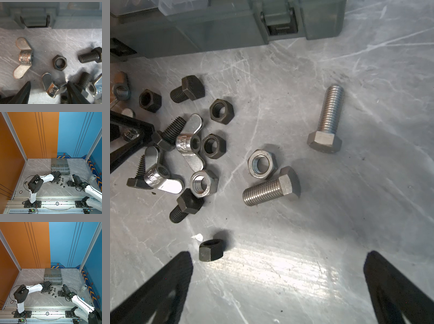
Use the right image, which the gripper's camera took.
Query: How far must I translate sideways so my jaws align with the silver hex nut seen at (262, 167)?
Result: 13 mm left
Query: Check the distance from my fingertips to the long silver screw seen at (328, 115).
Result: About 106 mm
Query: lateral offset of the lone black nut seen at (210, 250) from the end effector's fingertips.
Result: 56 mm left
Query: camera to the lone black nut seen at (210, 250) distance pls
Result: About 158 mm
Query: How far is the silver hex nut seen at (262, 167) in front of your fingers, counting only the direction they point?
Result: About 89 mm
Query: Forward gap along the gripper's axis between gripper tips and the shorter silver screw seen at (271, 187)?
Result: About 63 mm
